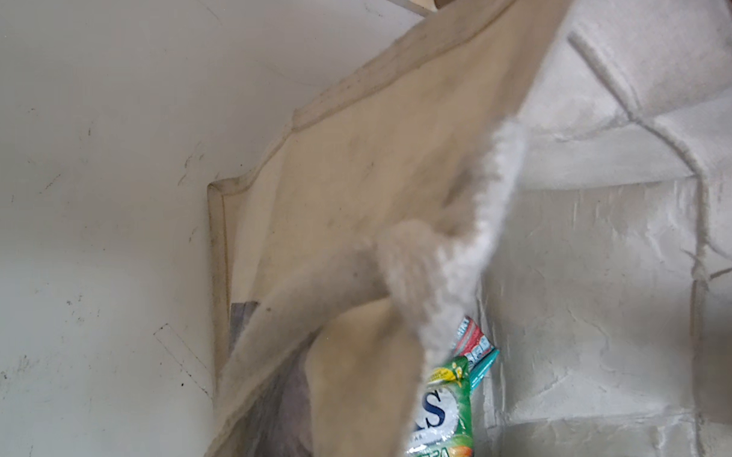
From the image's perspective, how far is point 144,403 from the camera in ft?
0.859

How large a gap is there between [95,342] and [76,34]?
9.06 inches

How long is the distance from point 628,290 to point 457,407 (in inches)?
4.63

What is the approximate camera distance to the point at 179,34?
1.213 ft

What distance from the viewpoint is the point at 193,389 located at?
28.0cm

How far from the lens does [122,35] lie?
1.121 feet

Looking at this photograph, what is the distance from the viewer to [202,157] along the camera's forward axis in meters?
0.342

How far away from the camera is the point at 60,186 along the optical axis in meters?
0.281

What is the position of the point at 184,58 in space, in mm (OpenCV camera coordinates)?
(-162, -139, 364)

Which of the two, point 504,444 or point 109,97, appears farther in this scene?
point 109,97

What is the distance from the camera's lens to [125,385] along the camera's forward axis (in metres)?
0.260

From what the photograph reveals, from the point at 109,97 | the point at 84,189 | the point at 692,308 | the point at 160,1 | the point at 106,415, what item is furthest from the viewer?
the point at 160,1

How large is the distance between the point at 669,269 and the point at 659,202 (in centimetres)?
3.7

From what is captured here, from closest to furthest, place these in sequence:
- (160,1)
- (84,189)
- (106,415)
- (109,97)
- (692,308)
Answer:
(692,308), (106,415), (84,189), (109,97), (160,1)

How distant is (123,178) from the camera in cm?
30.5

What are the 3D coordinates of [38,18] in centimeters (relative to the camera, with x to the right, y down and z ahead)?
(-25.4, -15.0, 31.3)

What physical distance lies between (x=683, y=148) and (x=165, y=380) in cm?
31.4

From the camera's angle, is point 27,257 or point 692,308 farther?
point 27,257

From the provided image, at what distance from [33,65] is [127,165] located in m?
0.093

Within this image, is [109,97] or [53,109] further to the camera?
[109,97]

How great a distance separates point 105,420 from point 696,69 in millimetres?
336

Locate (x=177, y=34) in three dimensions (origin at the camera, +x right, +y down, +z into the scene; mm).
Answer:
(-170, -160, 368)

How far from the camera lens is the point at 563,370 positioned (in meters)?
0.269
